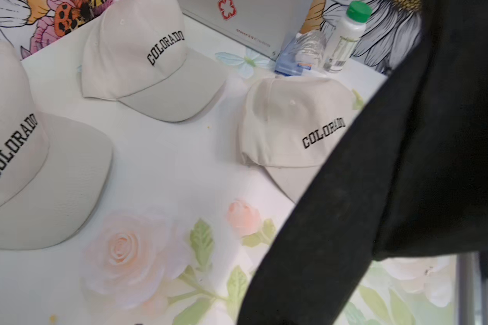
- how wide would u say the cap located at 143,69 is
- 17.0 cm
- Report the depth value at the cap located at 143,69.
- 40.4 cm
